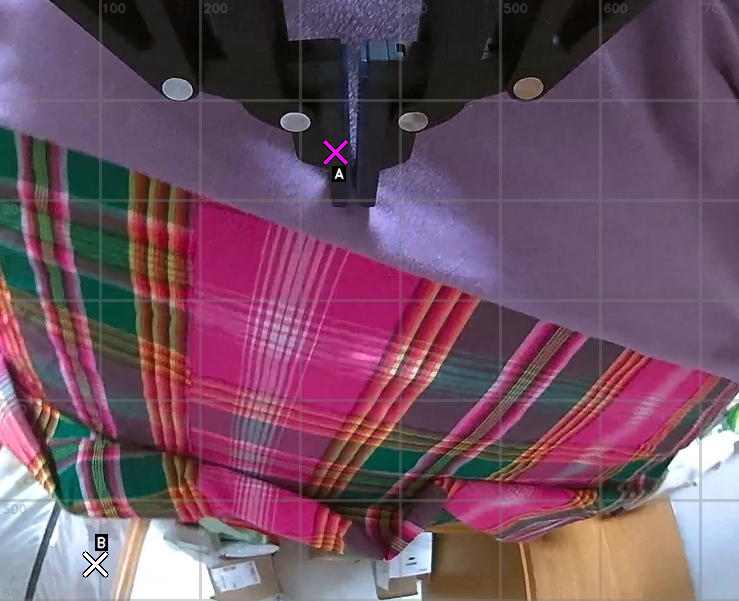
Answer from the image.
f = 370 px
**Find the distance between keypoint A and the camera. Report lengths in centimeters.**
9.9 cm

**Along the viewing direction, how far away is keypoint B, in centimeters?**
89.1 cm

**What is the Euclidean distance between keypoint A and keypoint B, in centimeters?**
173.4 cm

